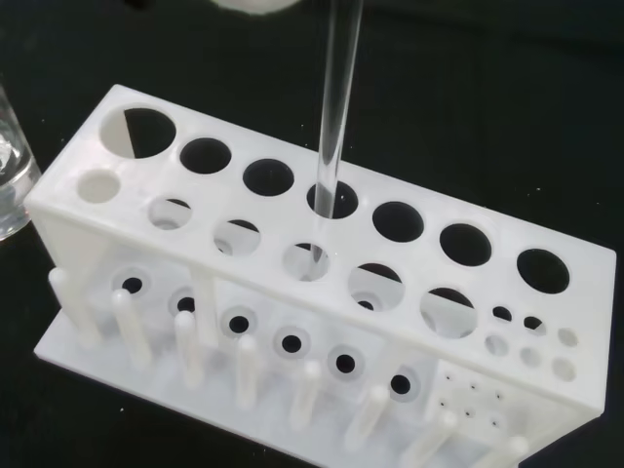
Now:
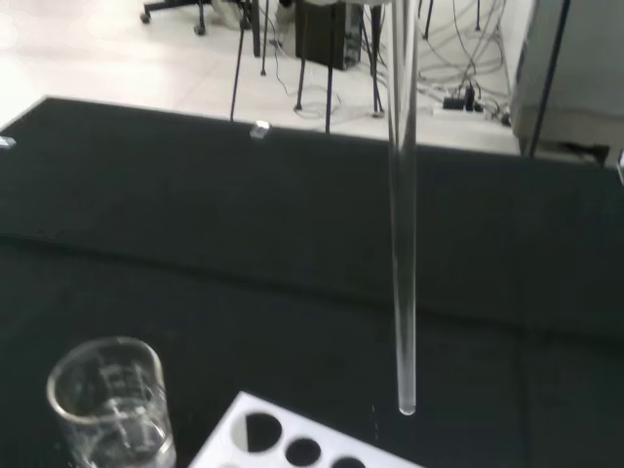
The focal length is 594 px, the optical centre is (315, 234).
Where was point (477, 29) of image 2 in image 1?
out of view
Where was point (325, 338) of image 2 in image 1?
[239, 44]
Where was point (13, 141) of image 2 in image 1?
out of view
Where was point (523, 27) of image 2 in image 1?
out of view
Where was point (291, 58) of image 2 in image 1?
out of view
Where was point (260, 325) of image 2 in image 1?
[152, 27]
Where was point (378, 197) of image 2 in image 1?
out of view
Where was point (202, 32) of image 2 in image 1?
out of view
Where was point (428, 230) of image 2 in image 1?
out of view
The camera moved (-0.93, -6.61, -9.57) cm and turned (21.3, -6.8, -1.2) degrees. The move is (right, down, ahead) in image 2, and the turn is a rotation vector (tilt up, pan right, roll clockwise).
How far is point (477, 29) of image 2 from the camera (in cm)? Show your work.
Same point in image 1: out of view, so can't triangulate
Depth ≈ 344.5 cm
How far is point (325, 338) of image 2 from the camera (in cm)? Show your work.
Same point in image 1: (239, 44)
Lens distortion: small
Without the rotation = (239, 44) rotated by (-21.3, 6.8, 1.2) degrees = (314, 271)
Shift in y = 271 − 338 = -67 px
Pixels from centre = 271 − 234 = 37 px
Depth = (focal length × move down − pixels from centre × move ahead) / shift = (594 × (-6.61) − 37 × (-9.57)) / (-67) = (-3926.34 − (-354.09)) / (-67) = -3572.25 / (-67) = 53.3 cm
